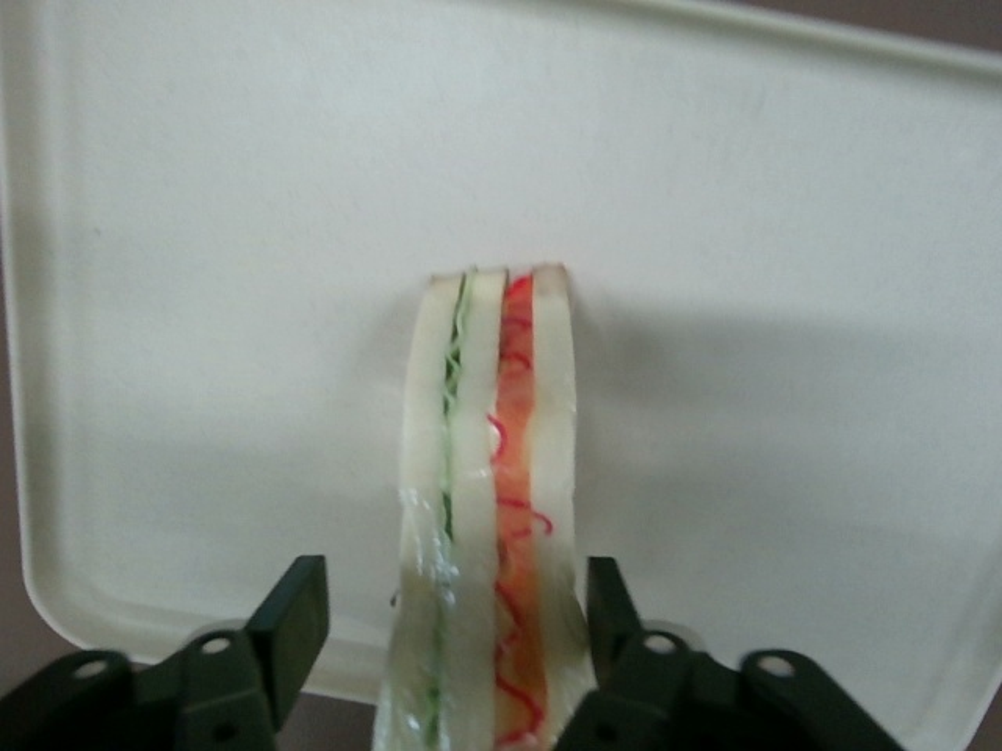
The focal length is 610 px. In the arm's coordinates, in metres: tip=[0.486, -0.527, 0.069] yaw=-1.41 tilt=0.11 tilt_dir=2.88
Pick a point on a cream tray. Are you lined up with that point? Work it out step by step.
Cream tray: pixel (752, 235)
Where the gripper would land: (460, 577)
Error right in the picture ≈ 0.090 m
Error up in the picture ≈ 0.088 m
Picture right, in the arm's axes = (cos(yaw), sin(yaw)) = (cos(-1.41), sin(-1.41)) = (0.160, -0.987)
Picture up, in the arm's axes = (-sin(yaw), cos(yaw)) = (0.987, 0.160)
Move = error right × picture right + error up × picture up = 0.090 × (0.160, -0.987) + 0.088 × (0.987, 0.160) = (0.101, -0.075) m
Target = tip + move = (0.486, -0.527) + (0.101, -0.075) = (0.587, -0.602) m
Length of the move = √(0.101² + (-0.075)²) = 0.126 m
Lined up (within 0.02 m)? 0.126 ≥ 0.02, so no
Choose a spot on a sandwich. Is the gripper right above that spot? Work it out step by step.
Sandwich: pixel (489, 517)
Where the gripper would land: (460, 577)
Error right in the picture ≈ 0.009 m
Error up in the picture ≈ 0.022 m
Picture right, in the arm's axes = (cos(yaw), sin(yaw)) = (cos(-1.41), sin(-1.41)) = (0.160, -0.987)
Picture up, in the arm's axes = (-sin(yaw), cos(yaw)) = (0.987, 0.160)
Move = error right × picture right + error up × picture up = 0.009 × (0.160, -0.987) + 0.022 × (0.987, 0.160) = (0.023, -0.005) m
Target = tip + move = (0.486, -0.527) + (0.023, -0.005) = (0.509, -0.532) m
Length of the move = √(0.023² + (-0.005)²) = 0.024 m
Lined up (within 0.02 m)? 0.024 ≥ 0.02, so no
